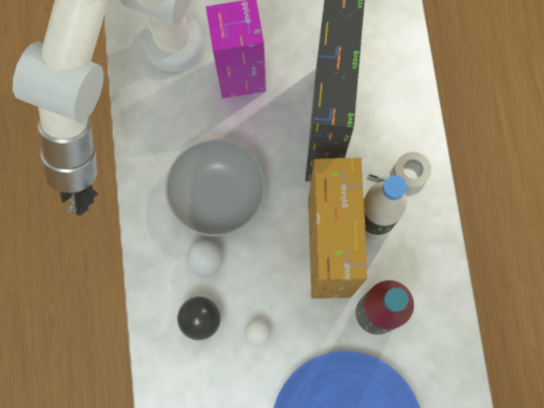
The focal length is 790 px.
Question: Compare the depth of the box seen at column 335, row 80 and the surface at column 241, row 81; which is closer to the camera? Use a full sentence.
Answer: Of the box seen at column 335, row 80 and the surface at column 241, row 81, nearest the camera position is the box seen at column 335, row 80.

Question: From the bottle seen at column 384, row 307, how far is the box seen at column 335, row 80? Use a full sentence.
Answer: The bottle seen at column 384, row 307 and the box seen at column 335, row 80 are 30.5 centimeters apart.

Question: Measure the straight-line distance from the bowl seen at column 215, row 188 to the surface at column 405, row 396. Use a full sentence.
Answer: The bowl seen at column 215, row 188 and the surface at column 405, row 396 are 43.8 centimeters apart.

